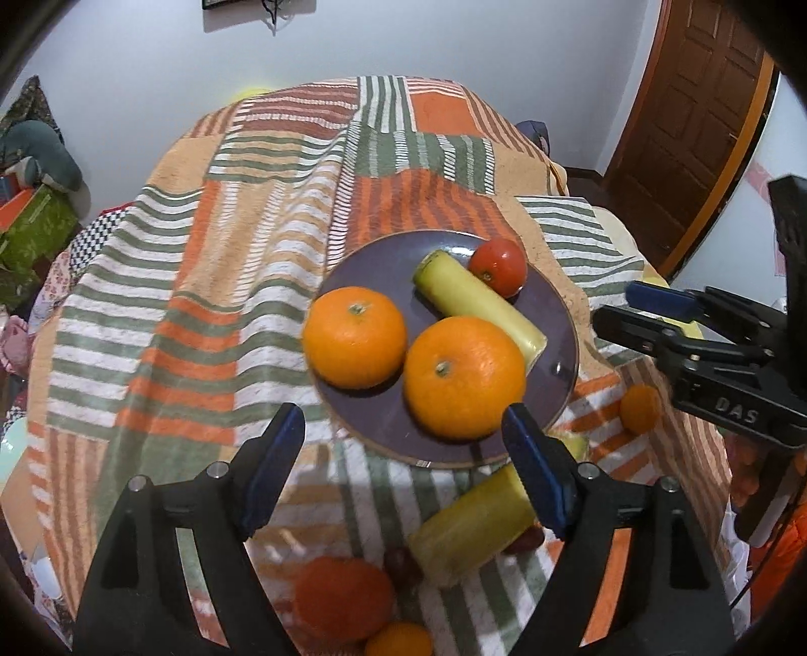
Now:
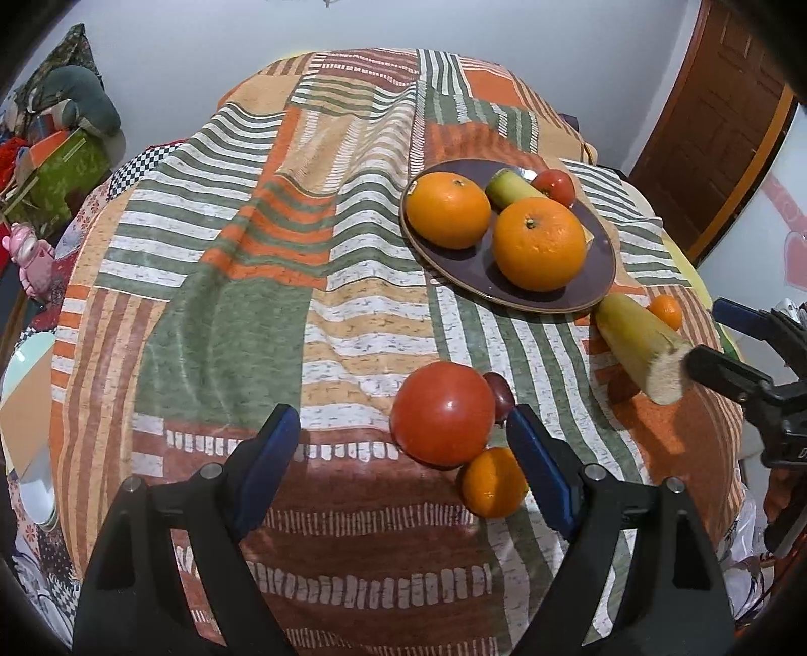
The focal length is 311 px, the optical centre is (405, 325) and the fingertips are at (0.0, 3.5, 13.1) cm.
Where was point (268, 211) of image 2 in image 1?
[172, 347]
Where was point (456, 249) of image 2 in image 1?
[366, 388]
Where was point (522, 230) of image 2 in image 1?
[433, 379]
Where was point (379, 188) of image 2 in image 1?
[278, 308]
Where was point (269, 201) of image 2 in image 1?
[172, 335]
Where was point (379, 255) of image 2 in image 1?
[277, 409]
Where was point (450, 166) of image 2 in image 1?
[370, 255]
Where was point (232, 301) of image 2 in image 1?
[151, 462]
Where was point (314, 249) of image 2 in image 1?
[221, 388]
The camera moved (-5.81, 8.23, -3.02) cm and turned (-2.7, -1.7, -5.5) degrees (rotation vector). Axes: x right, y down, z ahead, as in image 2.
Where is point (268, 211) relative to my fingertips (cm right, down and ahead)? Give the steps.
In image 1: (172, 347)
Lens distortion: too large to triangulate
Depth by eye: about 21.9 cm
Right of the camera: about -10.9 cm
Down from the camera: about -9.1 cm
Offset = (right, down, depth) - fingertips = (-10.9, -9.1, 21.9) - (0.0, 3.5, 13.1) = (-10.9, -12.6, 8.8) cm
Between the fingers? no
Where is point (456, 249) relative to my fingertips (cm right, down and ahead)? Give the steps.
In image 1: (366, 388)
Lens distortion: small
Without the rotation = (366, 388) rotated by (2.7, 1.7, 5.5) degrees = (371, 369)
Disparity in y = 369 - 249 = 120 px
Pixels from centre = 369 - 325 = 44 px
Depth = (focal length * move down - pixels from centre * move ahead) / disparity = (311 * 8.23 - 44 * (-3.02)) / 120 = (2559.53 - (-132.88)) / 120 = 2692.41 / 120 = 22.4 cm
Right of the camera: about 3.8 cm
Down from the camera: about -5.6 cm
Offset = (right, down, depth) - fingertips = (3.8, -5.6, 22.4) - (0.0, 3.5, 13.1) = (3.8, -9.1, 9.3) cm
Between the fingers? no
